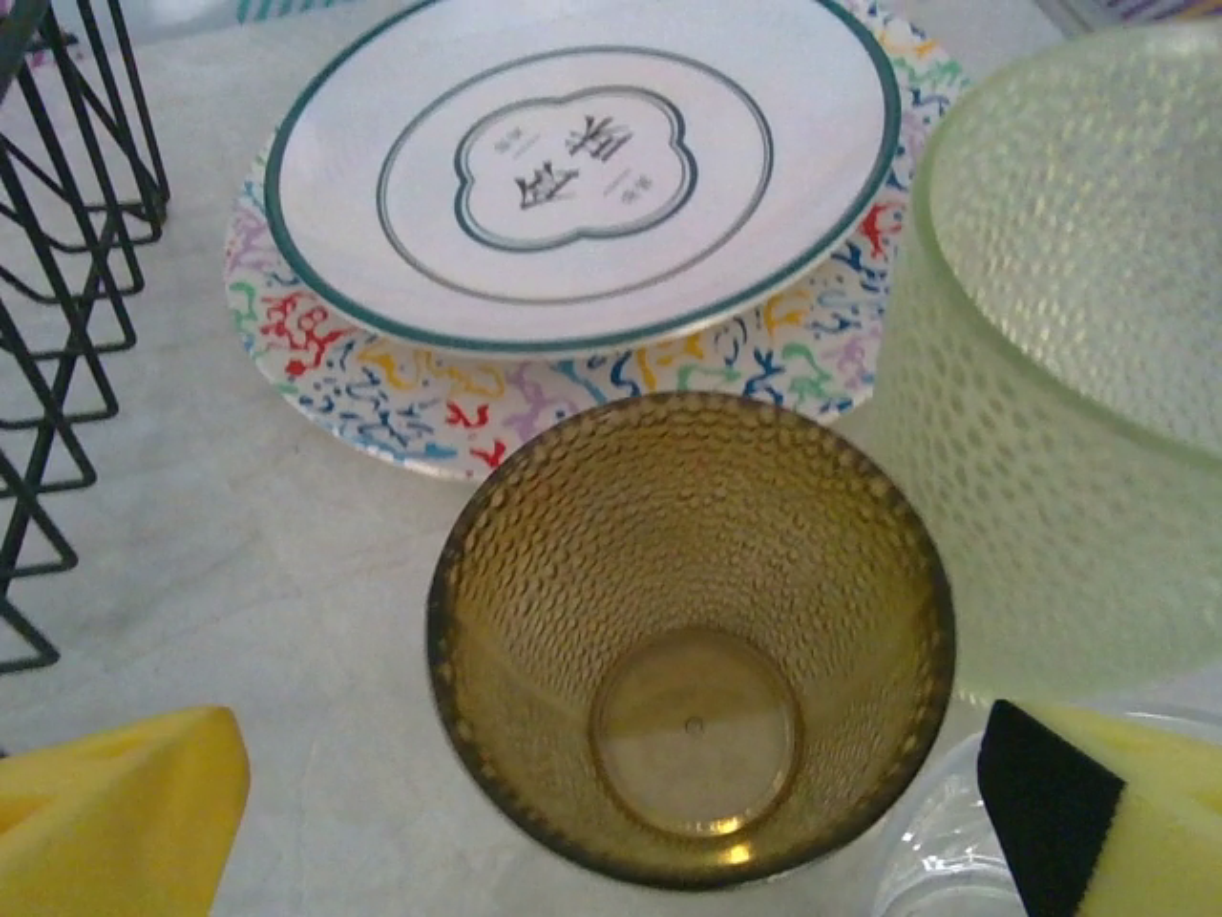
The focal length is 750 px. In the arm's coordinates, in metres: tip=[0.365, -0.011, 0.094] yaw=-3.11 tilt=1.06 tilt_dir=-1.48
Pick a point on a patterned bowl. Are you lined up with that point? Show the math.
Patterned bowl: at (669, 730)
Where the gripper would land if it went straight down: (651, 829)
Gap right in the picture ≈ 0.005 m
Gap up in the picture ≈ 0.020 m
Picture right, in the arm's axes = (cos(yaw), sin(yaw)) = (cos(-3.11), sin(-3.11)) = (-1.000, -0.032)
Picture up, in the arm's axes = (-sin(yaw), cos(yaw)) = (0.032, -1.000)
Move = gap right · picture right + gap up · picture up = 0.005 · (-1.000, -0.032) + 0.020 · (0.032, -1.000) = (-0.004, -0.020) m
Target = tip + move = (0.365, -0.011) + (-0.004, -0.020) = (0.361, -0.031) m
Length of the move = √((-0.004)² + (-0.020)²) = 0.02040 m
Lined up (within 0.02 m)? 0.02040 ≥ 0.02, so no
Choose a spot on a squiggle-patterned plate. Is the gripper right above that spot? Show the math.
Squiggle-patterned plate: at (440, 415)
Where the gripper would land if it went straight down: (651, 829)
Gap right in the picture ≈ -0.055 m
Gap up in the picture ≈ 0.106 m
Picture right, in the arm's axes = (cos(yaw), sin(yaw)) = (cos(-3.11), sin(-3.11)) = (-1.000, -0.032)
Picture up, in the arm's axes = (-sin(yaw), cos(yaw)) = (0.032, -1.000)
Move = gap right · picture right + gap up · picture up = -0.055 · (-1.000, -0.032) + 0.106 · (0.032, -1.000) = (0.058, -0.104) m
Target = tip + move = (0.365, -0.011) + (0.058, -0.104) = (0.423, -0.115) m
Length of the move = √(0.058² + (-0.104)²) = 0.119 m
Lined up (within 0.02 m)? 0.119 ≥ 0.02, so no
